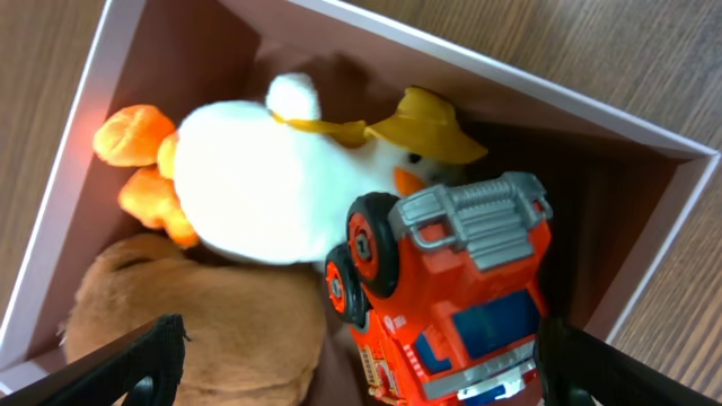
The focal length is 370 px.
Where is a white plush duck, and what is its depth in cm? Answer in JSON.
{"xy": [261, 169], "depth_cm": 13.7}
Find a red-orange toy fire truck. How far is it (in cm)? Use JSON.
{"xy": [463, 305], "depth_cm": 10.8}
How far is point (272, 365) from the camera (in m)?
0.139
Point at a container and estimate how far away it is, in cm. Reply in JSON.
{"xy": [182, 51], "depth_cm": 16.0}
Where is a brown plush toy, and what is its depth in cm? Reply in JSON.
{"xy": [216, 328], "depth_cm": 13.8}
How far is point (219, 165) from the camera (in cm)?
13.6
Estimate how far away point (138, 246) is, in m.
0.161
